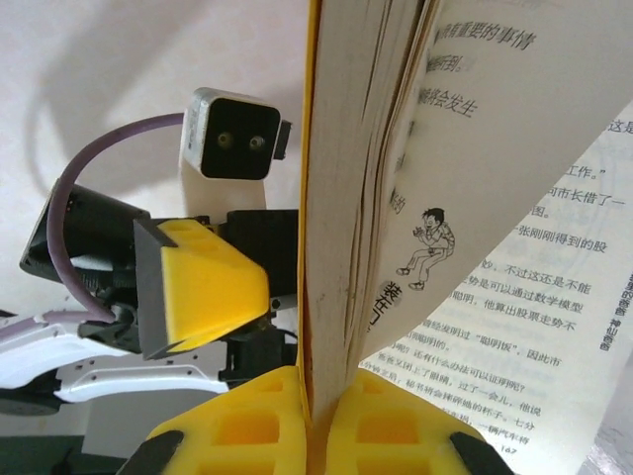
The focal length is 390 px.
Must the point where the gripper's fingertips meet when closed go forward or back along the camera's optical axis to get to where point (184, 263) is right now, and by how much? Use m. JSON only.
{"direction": "forward", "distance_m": 0.038}

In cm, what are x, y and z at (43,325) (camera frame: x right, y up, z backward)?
(-25.1, -7.7, -35.3)

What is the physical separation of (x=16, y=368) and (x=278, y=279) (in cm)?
31.2

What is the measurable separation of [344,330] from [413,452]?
0.083 feet

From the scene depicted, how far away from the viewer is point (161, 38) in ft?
1.90

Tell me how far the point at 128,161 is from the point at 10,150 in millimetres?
156

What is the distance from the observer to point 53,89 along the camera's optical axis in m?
0.56

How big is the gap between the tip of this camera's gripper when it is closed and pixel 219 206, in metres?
0.14

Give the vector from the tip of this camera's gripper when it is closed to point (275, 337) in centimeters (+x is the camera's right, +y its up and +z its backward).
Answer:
(-5.2, -8.7, -39.8)

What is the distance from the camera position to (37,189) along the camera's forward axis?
0.60m

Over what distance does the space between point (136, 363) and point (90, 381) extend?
5.0 centimetres

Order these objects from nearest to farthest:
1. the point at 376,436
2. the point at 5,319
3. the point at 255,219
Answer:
the point at 376,436
the point at 255,219
the point at 5,319

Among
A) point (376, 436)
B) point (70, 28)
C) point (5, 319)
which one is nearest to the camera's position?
point (376, 436)

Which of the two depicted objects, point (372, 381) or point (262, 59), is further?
point (262, 59)

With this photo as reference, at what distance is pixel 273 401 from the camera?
0.07 metres

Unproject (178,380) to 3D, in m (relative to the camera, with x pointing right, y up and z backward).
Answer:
(-0.160, -0.162, -0.449)

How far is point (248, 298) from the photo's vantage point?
134mm

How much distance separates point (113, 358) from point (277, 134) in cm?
37.0

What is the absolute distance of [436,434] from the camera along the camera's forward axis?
2.46 inches

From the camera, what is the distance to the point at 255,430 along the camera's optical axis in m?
0.07

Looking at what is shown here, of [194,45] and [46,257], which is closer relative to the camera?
[46,257]

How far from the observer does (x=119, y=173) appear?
631 mm

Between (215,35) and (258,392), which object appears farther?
(215,35)

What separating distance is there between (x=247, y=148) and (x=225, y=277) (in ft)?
0.33

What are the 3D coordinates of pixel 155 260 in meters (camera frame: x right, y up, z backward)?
(-0.057, -0.007, -0.137)

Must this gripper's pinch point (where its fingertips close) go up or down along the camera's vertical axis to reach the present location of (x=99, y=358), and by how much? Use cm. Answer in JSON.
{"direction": "down", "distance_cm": 10.0}

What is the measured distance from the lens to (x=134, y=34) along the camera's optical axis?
0.56 meters
